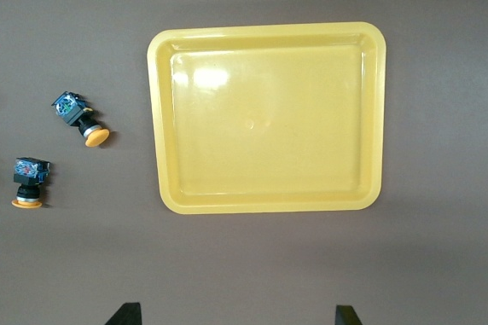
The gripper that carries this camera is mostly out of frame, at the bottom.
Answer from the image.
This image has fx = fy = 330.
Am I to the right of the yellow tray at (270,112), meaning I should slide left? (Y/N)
N
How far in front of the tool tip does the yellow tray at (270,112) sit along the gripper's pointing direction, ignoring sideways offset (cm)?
35.7
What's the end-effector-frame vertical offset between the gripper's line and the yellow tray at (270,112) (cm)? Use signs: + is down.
-14.1
